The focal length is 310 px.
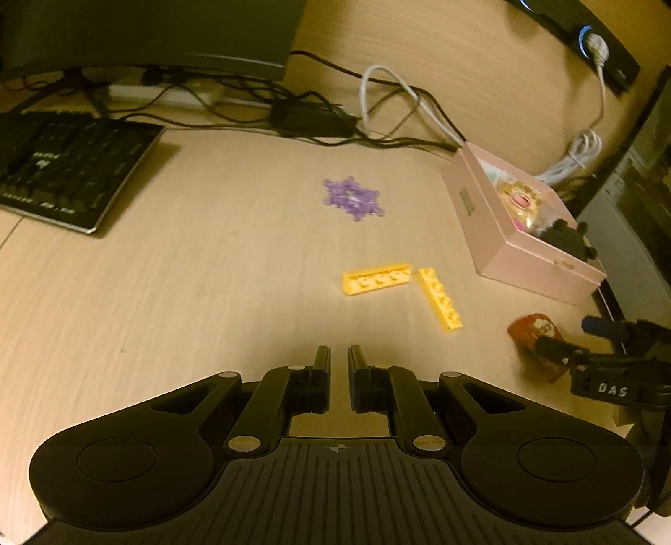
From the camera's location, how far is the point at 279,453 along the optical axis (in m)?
0.056

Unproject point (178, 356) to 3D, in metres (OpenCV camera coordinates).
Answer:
(-0.095, 0.050, 0.165)

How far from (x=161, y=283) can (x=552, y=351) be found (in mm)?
303

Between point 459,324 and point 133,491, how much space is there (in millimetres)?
255

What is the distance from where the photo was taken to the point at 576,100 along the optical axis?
1.164ft

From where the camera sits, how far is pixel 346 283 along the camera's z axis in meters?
0.238

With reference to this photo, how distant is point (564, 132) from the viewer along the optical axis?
15.68 inches

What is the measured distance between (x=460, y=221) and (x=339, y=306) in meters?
0.215

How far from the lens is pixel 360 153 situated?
0.379 m

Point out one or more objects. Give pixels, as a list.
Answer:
- black keyboard (62, 176)

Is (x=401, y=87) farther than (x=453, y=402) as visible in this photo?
Yes

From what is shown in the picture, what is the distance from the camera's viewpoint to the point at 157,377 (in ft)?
0.499

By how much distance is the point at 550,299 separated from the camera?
337 mm

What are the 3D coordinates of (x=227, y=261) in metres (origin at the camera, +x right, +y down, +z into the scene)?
(-0.081, -0.008, 0.218)

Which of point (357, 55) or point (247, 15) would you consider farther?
point (357, 55)

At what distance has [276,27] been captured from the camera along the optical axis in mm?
226

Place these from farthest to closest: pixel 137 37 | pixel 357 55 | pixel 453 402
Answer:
pixel 357 55 → pixel 137 37 → pixel 453 402

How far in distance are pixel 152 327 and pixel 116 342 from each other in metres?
0.026
